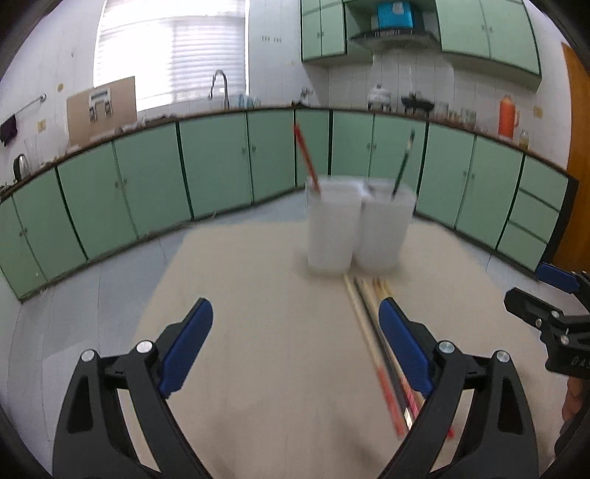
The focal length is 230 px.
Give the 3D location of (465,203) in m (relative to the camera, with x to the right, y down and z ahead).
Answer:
(1.170, -0.266, 1.229)

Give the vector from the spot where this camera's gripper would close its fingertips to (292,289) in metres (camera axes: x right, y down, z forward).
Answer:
(-0.004, 0.029, 0.173)

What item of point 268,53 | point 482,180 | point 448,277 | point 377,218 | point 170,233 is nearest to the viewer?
point 377,218

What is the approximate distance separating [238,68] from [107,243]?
6.108ft

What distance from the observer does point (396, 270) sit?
331mm

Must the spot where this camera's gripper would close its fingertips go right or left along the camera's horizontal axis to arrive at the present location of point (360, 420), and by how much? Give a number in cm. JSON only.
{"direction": "right", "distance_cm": 5.8}

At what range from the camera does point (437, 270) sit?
0.324 metres

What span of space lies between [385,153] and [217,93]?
155.7cm

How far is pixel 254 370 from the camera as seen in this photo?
201 mm

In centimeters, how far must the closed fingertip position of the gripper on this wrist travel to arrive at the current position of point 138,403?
10.1

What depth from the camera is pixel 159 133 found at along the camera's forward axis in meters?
1.087

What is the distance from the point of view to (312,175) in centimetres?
24.0

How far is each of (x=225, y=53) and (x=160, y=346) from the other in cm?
233.0

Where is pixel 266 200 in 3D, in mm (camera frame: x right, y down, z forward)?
(-248, -349, 1881)

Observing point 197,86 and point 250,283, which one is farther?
point 197,86

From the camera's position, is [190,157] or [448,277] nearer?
[448,277]

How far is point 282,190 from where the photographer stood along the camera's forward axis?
1.893 meters

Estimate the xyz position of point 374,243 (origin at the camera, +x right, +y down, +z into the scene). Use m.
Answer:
(0.109, 0.002, 0.306)

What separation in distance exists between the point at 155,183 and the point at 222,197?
1.670 feet

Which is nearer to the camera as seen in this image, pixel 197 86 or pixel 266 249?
pixel 266 249

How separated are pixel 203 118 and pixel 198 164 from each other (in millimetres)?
317

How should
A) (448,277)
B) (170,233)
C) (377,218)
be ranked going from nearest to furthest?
(377,218) < (448,277) < (170,233)

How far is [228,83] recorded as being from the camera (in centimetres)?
164.5

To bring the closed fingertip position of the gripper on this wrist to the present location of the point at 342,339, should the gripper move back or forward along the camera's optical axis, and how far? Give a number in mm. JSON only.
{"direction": "forward", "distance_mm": 102}

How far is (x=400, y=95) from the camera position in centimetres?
172.1

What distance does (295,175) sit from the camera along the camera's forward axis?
193.0 centimetres

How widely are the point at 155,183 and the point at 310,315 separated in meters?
1.394
